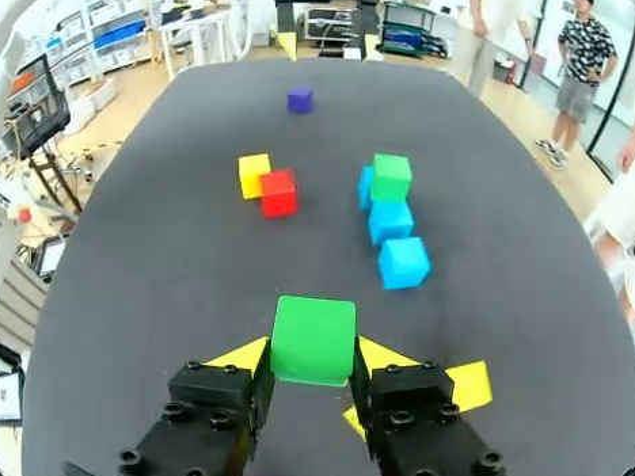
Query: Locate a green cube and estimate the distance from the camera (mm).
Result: 314,335, 94 mm
